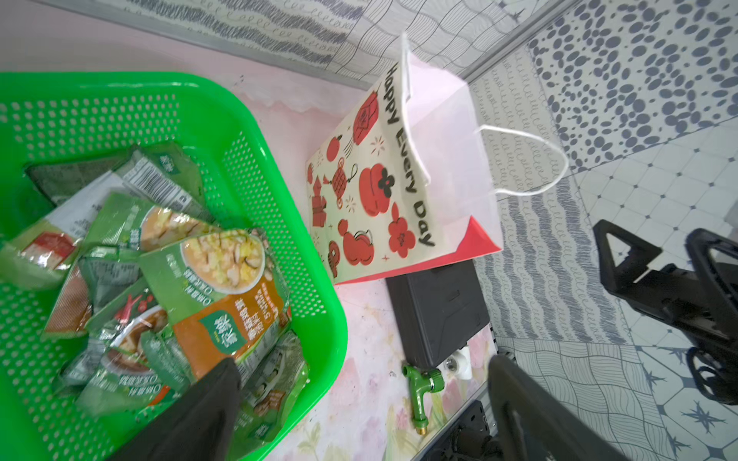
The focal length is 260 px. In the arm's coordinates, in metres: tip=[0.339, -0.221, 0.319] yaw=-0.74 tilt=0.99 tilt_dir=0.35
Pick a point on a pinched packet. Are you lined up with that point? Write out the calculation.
Pinched packet: at (213, 277)
Spot straight below the gripper: (238, 345)
Gap right in the image ≈ -0.035 m
Gap up in the image ≈ 0.062 m
Image right, in the arm's axes = (cos(yaw), sin(yaw)) = (cos(-0.74), sin(-0.74)) = (0.738, -0.674)
Image up, in the arm's axes = (-sin(yaw), cos(yaw)) = (0.674, 0.738)
Move = gap right × image right + gap up × image up = -0.035 × (0.738, -0.674) + 0.062 × (0.674, 0.738) = (0.016, 0.069) m
Goal = tip + move = (0.339, -0.221) + (0.016, 0.069) = (0.355, -0.152) m
Distance to move = √(0.016² + 0.069²) = 0.071 m
Lined up (within 0.02 m)? 0.071 ≥ 0.02, so no
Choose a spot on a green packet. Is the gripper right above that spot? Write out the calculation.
Green packet: at (273, 389)
Spot straight below the gripper: (238, 345)
Gap right in the image ≈ 0.039 m
Gap up in the image ≈ -0.041 m
Image right, in the arm's axes = (cos(yaw), sin(yaw)) = (cos(-0.74), sin(-0.74)) = (0.738, -0.674)
Image up, in the arm's axes = (-sin(yaw), cos(yaw)) = (0.674, 0.738)
Move = gap right × image right + gap up × image up = 0.039 × (0.738, -0.674) + (-0.041) × (0.674, 0.738) = (0.001, -0.057) m
Goal = tip + move = (0.339, -0.221) + (0.001, -0.057) = (0.340, -0.278) m
Distance to move = √(0.001² + (-0.057)²) = 0.057 m
Lined up (within 0.02 m)? 0.057 ≥ 0.02, so no
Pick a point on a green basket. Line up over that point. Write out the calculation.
Green basket: at (67, 116)
Spot straight below the gripper: (238, 345)
Gap right in the image ≈ -0.180 m
Gap up in the image ≈ 0.193 m
Image right, in the arm's axes = (cos(yaw), sin(yaw)) = (cos(-0.74), sin(-0.74)) = (0.738, -0.674)
Image up, in the arm's axes = (-sin(yaw), cos(yaw)) = (0.674, 0.738)
Move = gap right × image right + gap up × image up = -0.180 × (0.738, -0.674) + 0.193 × (0.674, 0.738) = (-0.003, 0.264) m
Goal = tip + move = (0.339, -0.221) + (-0.003, 0.264) = (0.336, 0.043) m
Distance to move = √((-0.003)² + 0.264²) = 0.264 m
Already lined up (within 0.02 m)? 0.264 ≥ 0.02, so no
